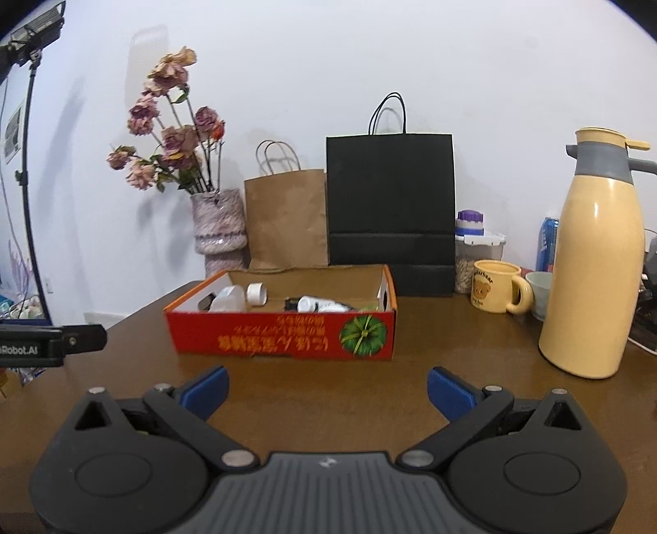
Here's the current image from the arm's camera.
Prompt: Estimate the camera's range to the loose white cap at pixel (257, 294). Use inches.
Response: about 22.5 in

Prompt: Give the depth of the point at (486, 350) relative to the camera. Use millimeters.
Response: about 389 mm

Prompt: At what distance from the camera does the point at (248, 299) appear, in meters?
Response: about 0.579 m

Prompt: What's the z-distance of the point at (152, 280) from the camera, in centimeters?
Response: about 90.8 cm

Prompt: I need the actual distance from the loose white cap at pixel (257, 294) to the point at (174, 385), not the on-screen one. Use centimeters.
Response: about 26.2 cm

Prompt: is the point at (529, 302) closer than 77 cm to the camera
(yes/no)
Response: yes

